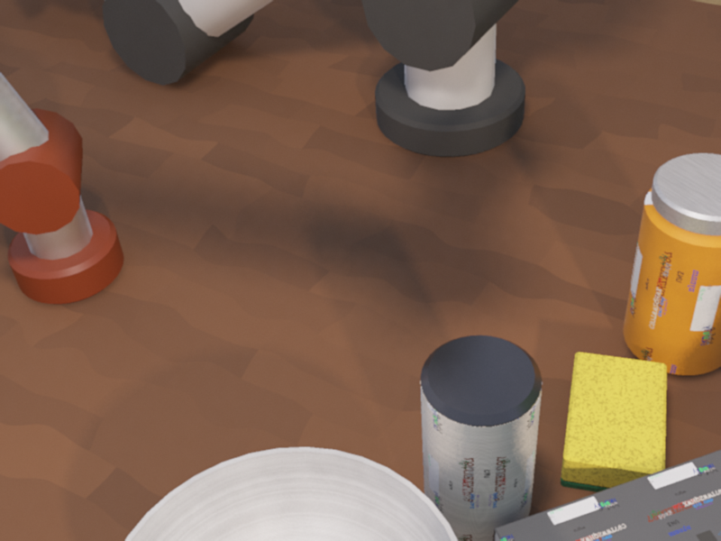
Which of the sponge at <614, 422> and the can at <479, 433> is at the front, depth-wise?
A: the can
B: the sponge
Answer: A
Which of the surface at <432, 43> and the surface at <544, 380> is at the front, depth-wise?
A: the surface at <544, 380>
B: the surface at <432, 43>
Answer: A
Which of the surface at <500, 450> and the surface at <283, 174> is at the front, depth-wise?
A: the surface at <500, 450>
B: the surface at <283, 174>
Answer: A
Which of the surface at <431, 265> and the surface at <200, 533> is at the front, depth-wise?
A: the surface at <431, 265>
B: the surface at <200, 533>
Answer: B
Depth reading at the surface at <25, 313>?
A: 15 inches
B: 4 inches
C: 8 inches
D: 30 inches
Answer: D
